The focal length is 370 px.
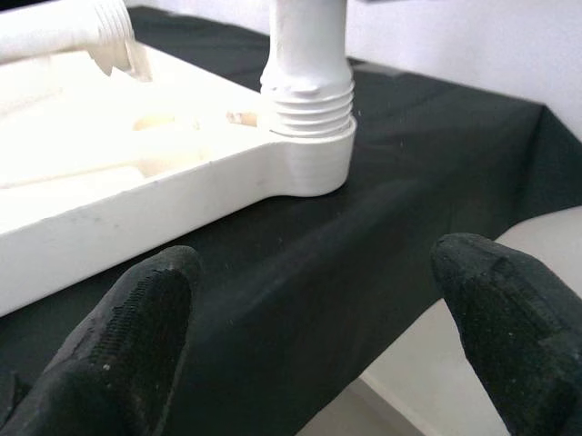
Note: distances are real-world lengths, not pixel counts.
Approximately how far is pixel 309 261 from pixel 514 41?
0.34 metres

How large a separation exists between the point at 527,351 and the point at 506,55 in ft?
1.31

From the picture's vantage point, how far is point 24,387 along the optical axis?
68 mm

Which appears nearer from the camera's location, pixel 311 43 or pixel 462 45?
pixel 311 43

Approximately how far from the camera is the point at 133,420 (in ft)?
0.20

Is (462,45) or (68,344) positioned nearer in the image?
(68,344)

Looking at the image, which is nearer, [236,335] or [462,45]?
[236,335]

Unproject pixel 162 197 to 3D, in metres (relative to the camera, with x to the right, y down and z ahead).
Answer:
(-0.059, -0.009, 0.164)

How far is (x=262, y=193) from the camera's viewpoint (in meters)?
0.21

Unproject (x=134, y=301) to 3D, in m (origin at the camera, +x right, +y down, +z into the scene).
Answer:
(-0.031, 0.016, 0.070)

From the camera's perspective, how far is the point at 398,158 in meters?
0.27

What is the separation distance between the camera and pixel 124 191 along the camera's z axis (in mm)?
151

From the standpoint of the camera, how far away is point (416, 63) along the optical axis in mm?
433

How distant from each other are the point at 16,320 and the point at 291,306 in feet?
0.38

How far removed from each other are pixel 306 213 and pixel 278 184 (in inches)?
0.90

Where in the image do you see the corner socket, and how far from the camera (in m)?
[309,163], 0.202 m

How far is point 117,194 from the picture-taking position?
15.0 centimetres

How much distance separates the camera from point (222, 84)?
0.26 m
